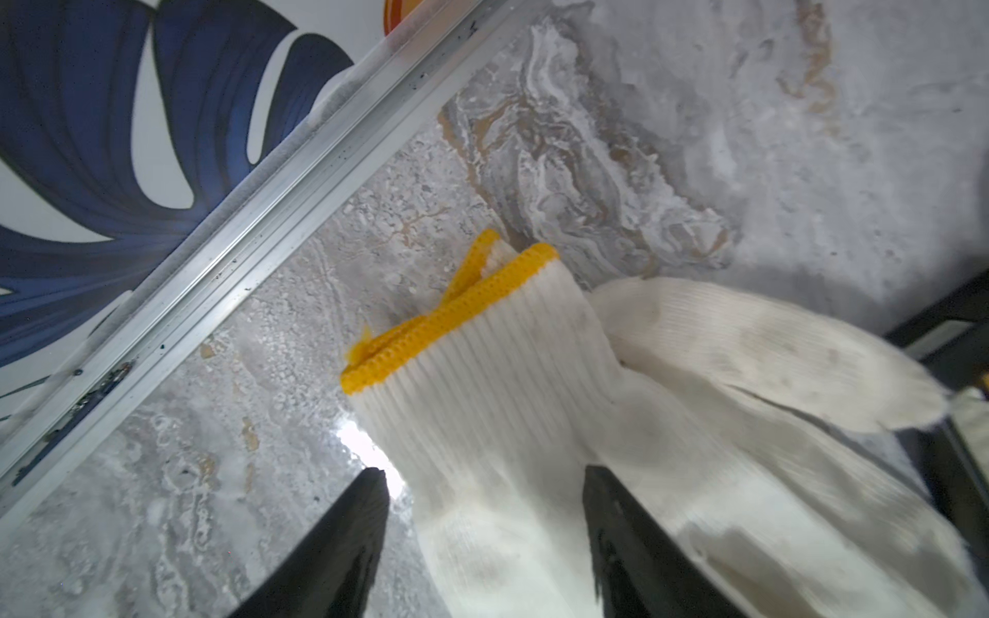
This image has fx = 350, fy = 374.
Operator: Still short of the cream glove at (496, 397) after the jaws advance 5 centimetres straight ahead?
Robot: no
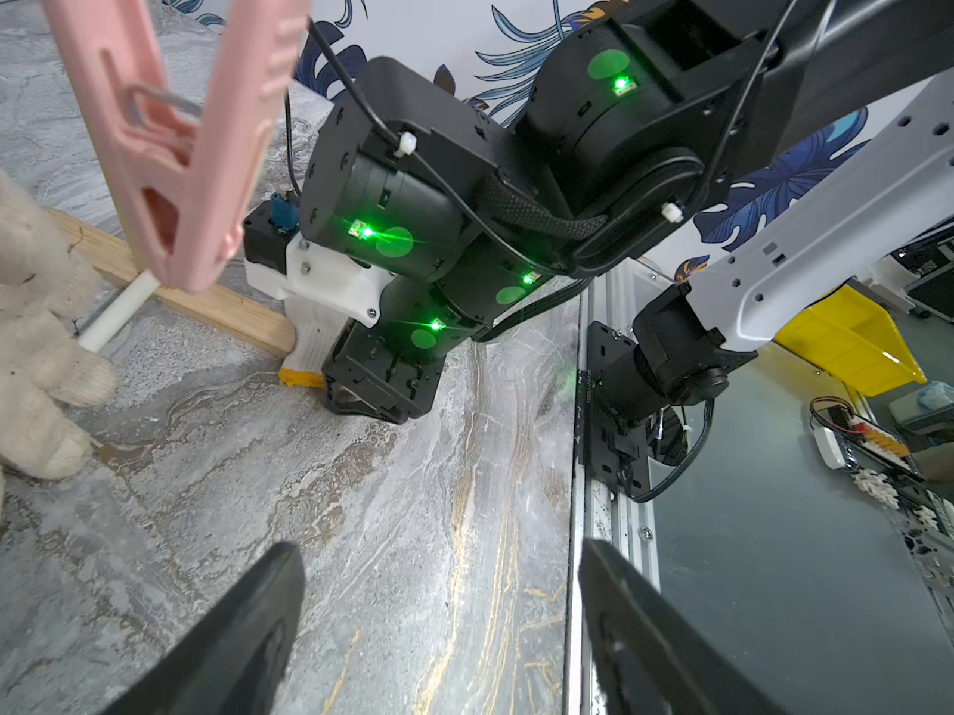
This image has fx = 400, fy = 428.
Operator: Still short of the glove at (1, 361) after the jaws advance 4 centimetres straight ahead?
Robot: yes
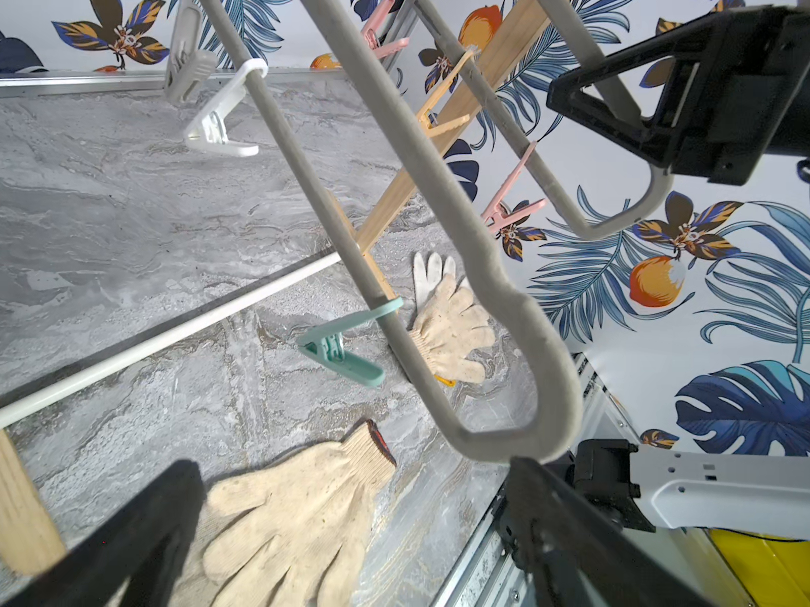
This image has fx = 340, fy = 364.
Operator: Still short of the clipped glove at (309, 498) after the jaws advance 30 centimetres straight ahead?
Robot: no
